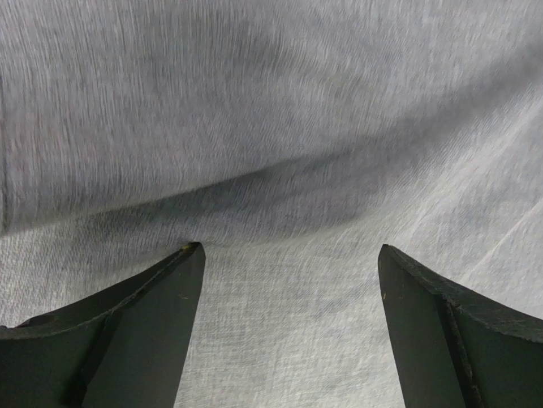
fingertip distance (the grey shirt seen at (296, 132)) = 5.1 cm
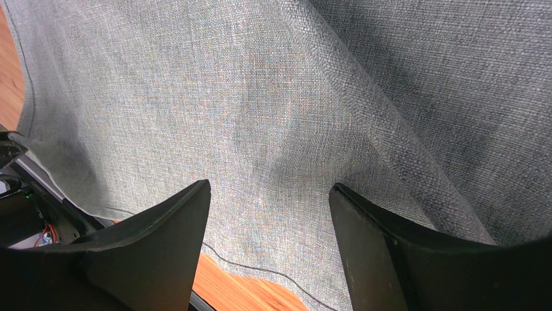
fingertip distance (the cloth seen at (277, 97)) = 4.8 cm
